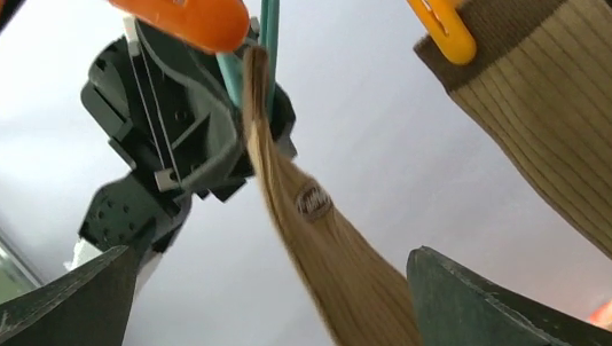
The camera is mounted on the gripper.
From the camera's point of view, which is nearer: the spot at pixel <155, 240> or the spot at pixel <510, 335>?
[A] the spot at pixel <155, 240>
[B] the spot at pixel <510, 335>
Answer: B
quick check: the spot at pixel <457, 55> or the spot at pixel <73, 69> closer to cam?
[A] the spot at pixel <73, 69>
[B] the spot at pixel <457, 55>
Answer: B
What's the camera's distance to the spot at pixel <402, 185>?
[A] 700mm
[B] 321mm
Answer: A
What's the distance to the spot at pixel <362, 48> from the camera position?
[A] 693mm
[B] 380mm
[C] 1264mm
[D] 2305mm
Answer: A
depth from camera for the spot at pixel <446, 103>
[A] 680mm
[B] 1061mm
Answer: A
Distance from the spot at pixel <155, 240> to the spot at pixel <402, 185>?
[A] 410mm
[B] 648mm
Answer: A
